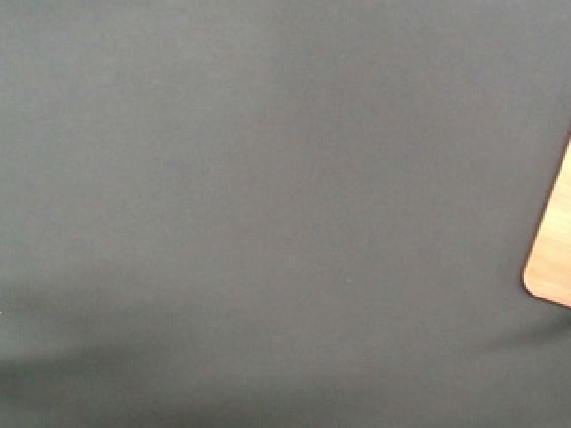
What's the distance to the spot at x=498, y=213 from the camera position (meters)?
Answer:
That's 0.540 meters.
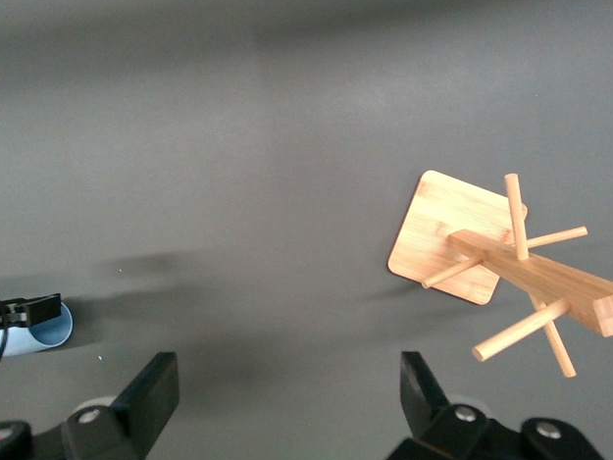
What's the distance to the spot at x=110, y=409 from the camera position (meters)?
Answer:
That's 0.110 meters.
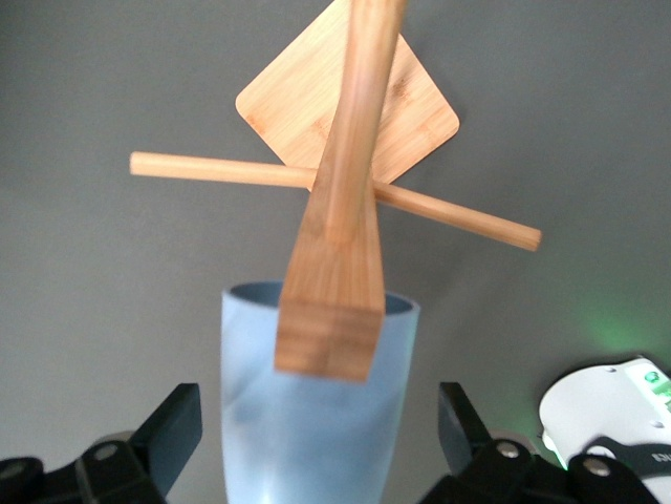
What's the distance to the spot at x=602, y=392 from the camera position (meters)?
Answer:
That's 0.492 meters.
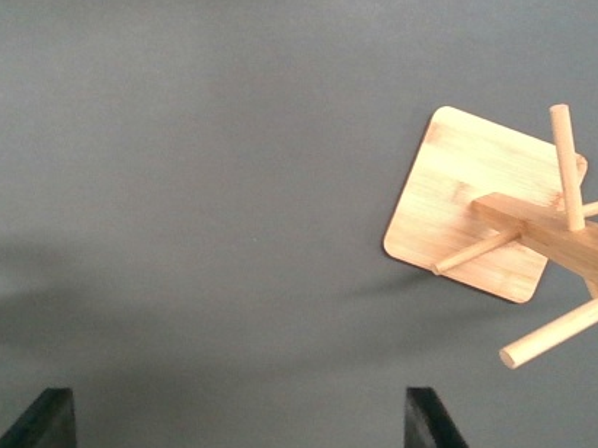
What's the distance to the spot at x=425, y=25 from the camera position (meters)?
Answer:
That's 0.568 meters.
